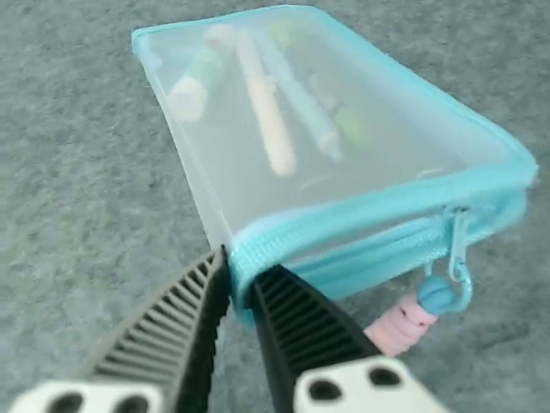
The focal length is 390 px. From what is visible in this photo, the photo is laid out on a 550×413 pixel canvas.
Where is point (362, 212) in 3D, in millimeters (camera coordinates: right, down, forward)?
(29, 2, 120)

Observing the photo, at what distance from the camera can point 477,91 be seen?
20.9cm

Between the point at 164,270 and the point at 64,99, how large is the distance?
13.2 centimetres

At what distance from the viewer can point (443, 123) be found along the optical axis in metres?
0.194

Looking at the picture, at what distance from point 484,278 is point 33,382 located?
21.2cm

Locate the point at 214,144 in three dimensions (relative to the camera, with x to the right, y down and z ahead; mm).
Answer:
(-26, -30, 186)

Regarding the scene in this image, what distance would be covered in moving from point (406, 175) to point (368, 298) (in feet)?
0.193

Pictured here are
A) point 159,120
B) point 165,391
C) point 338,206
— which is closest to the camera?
point 165,391

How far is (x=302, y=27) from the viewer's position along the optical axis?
240 mm

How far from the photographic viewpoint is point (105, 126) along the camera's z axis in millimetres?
234

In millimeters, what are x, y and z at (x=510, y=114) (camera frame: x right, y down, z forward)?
(127, -49, 205)

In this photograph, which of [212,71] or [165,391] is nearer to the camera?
[165,391]

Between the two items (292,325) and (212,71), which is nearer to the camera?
(292,325)

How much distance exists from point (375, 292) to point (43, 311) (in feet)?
0.525

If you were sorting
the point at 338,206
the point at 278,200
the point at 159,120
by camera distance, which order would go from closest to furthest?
1. the point at 338,206
2. the point at 278,200
3. the point at 159,120

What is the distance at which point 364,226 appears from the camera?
123mm

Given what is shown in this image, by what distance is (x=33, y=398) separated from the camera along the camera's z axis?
0.071 m

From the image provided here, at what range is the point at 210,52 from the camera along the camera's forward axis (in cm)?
22.5

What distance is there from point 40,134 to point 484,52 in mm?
266

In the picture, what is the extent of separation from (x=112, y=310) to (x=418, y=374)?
14.5cm

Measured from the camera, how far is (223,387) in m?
0.165

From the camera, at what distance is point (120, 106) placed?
9.47 inches

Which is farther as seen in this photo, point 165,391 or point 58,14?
point 58,14
